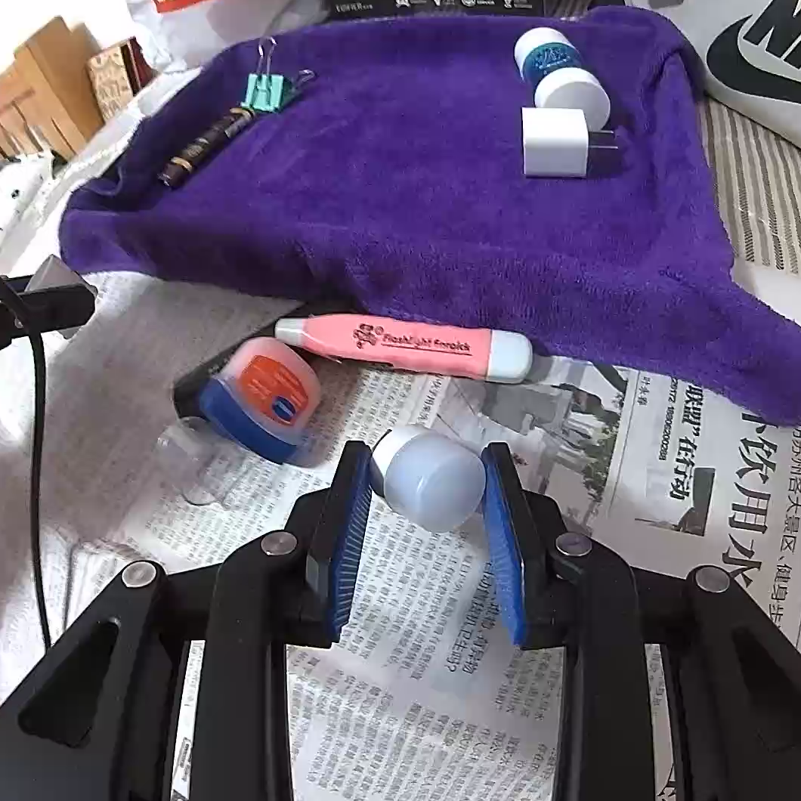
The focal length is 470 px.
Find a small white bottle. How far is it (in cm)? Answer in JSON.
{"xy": [549, 60], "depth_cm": 20.1}
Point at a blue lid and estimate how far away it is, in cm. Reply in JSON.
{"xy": [218, 401], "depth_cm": 13.7}
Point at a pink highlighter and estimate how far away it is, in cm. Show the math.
Location: (477, 353)
Edges: (275, 329), (531, 360)
Size in the image = sqrt((531 - 275)^2 + (360 - 329)^2) = 258 px
Actual size: about 8.9 cm
Distance = focal length * actual size / size in the image = 470 * 8.9 / 258 = 16.2 cm
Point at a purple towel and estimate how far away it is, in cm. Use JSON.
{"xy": [385, 190], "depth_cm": 21.3}
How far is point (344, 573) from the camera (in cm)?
7.4
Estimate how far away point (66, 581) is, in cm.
12.9
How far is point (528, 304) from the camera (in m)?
0.14
